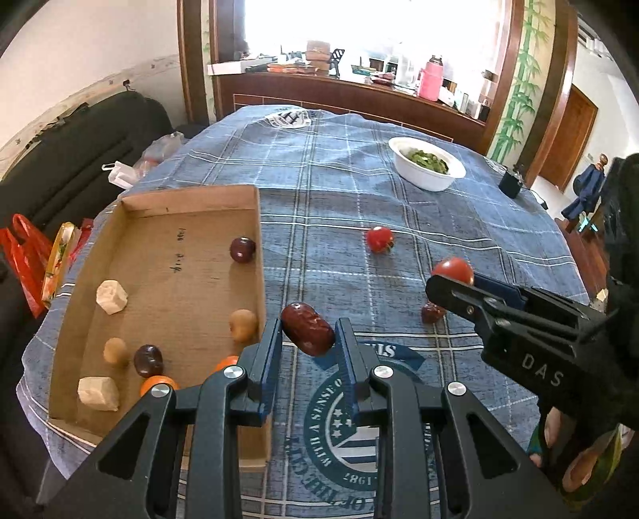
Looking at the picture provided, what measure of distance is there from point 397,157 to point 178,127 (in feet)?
4.327

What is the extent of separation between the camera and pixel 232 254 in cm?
25.1

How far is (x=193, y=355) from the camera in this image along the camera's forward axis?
18.9 centimetres

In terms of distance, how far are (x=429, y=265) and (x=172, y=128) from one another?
4.612 feet

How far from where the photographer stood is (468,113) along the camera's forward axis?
0.611 m

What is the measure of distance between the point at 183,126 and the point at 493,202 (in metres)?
1.483

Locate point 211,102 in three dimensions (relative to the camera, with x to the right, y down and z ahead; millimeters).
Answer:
(-575, -955, 1172)

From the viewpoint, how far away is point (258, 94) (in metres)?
0.875

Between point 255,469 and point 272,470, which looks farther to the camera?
point 272,470

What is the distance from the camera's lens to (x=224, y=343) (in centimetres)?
20.1

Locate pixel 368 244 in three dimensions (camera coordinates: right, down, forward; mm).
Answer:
(71, -19, 282)

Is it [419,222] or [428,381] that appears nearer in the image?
[428,381]

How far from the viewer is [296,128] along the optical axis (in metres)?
0.515

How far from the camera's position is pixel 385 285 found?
0.257 m

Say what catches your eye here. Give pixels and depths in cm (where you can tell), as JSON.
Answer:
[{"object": "pink bottle", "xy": [429, 80], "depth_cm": 59.2}, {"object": "cardboard tray", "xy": [180, 280], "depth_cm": 23.6}, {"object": "tomato", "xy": [453, 270], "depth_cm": 13.9}, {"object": "dark red date", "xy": [308, 329], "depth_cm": 11.6}, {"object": "dark sofa", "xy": [60, 160]}]

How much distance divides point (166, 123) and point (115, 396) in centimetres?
133.5

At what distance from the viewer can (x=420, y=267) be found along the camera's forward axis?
0.276 meters
